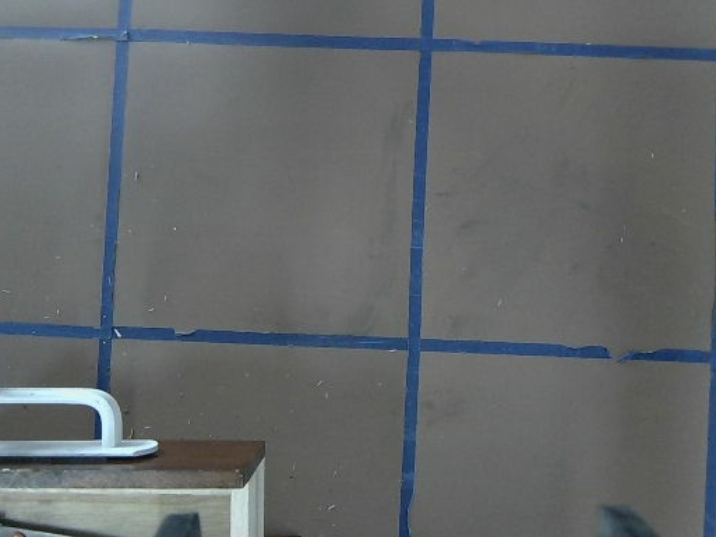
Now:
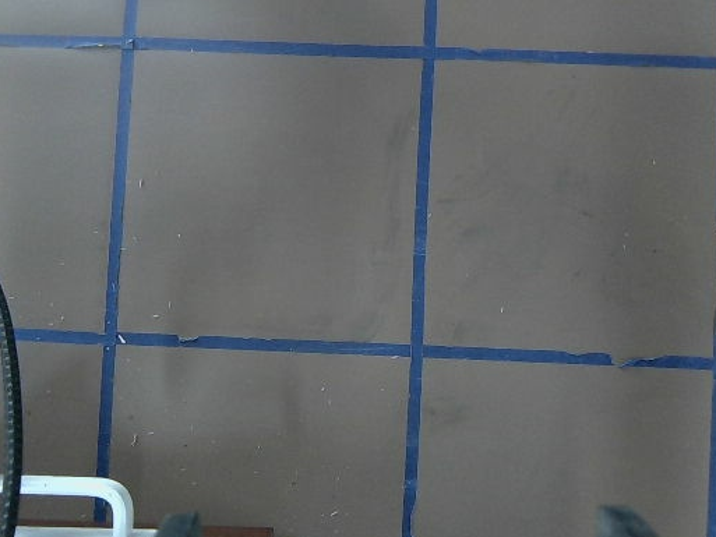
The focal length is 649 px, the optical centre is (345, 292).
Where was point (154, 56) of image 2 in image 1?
[149, 48]
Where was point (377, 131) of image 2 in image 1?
[374, 124]
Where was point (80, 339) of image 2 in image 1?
[76, 333]
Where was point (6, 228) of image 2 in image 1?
[1, 221]
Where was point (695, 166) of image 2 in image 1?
[694, 159]
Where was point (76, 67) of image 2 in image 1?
[70, 59]
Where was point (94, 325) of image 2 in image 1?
[90, 319]
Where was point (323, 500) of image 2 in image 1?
[320, 493]
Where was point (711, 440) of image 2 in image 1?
[708, 433]
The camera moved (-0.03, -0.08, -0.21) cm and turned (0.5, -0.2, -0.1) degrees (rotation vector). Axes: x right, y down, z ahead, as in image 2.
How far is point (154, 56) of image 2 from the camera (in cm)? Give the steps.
Match in image 1: (149, 48)
Lens distortion: small
With the camera's turn undone = (149, 48) rotated by (-0.5, 0.2, 0.1) degrees = (153, 54)
Parallax in y = 54 - 56 = -2 px, too small to triangulate
Depth ~ 52.1 cm
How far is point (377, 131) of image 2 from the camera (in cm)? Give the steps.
Match in image 1: (374, 124)
Lens distortion: small
With the camera's turn undone = (374, 124) rotated by (-0.5, 0.2, 0.1) degrees = (376, 130)
Parallax in x = 376 - 377 = -1 px, too small to triangulate
Depth ~ 51.7 cm
